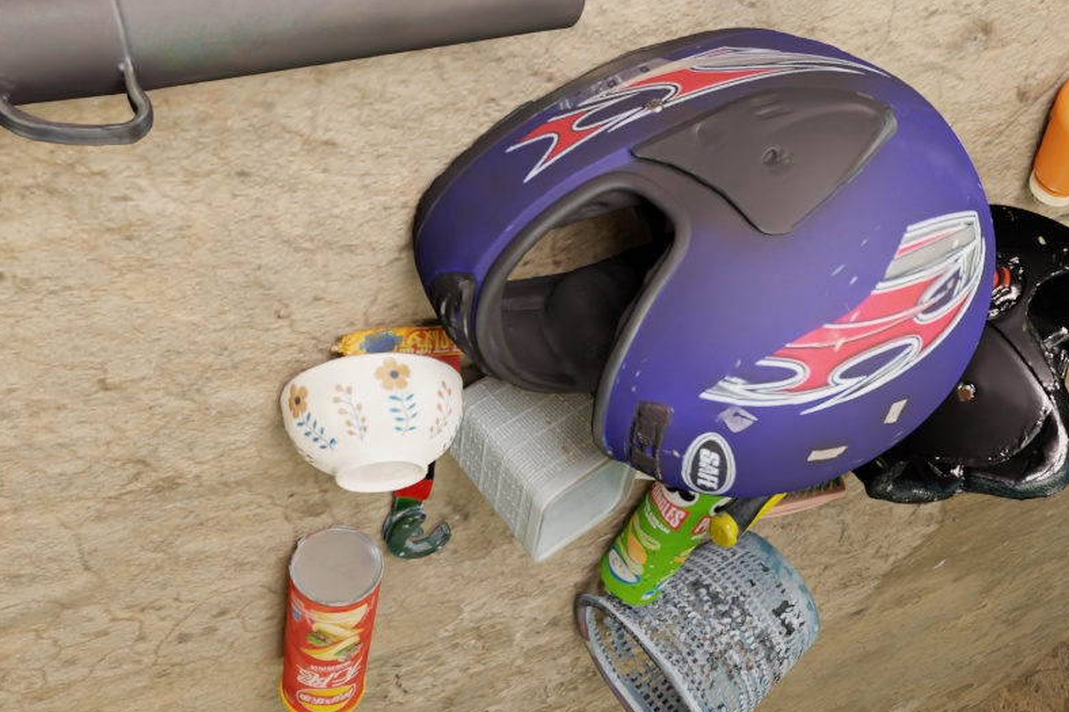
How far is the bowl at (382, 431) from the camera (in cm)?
79.0
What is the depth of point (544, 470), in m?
0.83
